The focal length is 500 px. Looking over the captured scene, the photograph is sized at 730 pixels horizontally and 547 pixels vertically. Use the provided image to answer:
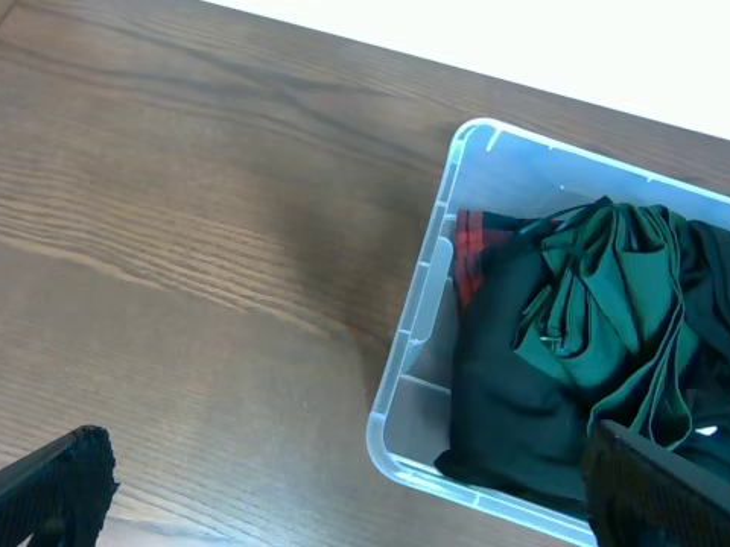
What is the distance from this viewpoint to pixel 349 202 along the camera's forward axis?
50.7cm

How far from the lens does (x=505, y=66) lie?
22.56 inches

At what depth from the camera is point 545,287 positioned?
38.7 cm

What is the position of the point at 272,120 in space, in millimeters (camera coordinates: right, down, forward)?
(-101, -166, 531)

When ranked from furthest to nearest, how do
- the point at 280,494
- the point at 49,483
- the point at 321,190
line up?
the point at 321,190 > the point at 280,494 > the point at 49,483

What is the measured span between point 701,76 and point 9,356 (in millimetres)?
729

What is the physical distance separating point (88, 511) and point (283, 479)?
351mm

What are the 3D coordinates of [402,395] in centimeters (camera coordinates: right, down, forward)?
(3.2, 10.9, 44.2)

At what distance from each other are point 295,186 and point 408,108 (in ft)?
0.527

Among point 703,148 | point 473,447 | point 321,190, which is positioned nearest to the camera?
point 473,447

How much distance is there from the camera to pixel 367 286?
0.478m

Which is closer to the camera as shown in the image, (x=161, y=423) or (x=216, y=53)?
(x=161, y=423)

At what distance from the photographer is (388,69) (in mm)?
572

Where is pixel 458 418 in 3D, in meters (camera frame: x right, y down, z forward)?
(0.067, 0.106, 0.364)

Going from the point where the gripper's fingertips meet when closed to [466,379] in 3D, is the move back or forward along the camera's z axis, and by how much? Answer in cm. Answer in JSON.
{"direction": "forward", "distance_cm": 28.1}

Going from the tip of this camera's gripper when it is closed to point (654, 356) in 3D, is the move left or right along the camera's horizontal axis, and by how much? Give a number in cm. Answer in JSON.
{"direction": "right", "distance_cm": 20.1}

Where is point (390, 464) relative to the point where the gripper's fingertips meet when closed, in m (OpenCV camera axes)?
(0.021, 0.082, 0.205)

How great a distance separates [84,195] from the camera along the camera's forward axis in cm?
47.6

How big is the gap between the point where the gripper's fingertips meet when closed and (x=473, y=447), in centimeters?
27.5

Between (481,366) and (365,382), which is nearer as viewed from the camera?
(481,366)

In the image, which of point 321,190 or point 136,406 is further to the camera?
point 321,190

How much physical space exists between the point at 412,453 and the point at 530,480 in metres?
0.121

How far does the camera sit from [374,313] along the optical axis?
46.9cm

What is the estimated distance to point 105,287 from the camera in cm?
44.6

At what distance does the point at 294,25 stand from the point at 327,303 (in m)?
0.346

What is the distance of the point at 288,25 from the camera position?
1.901 feet

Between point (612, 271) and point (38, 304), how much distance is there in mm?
481
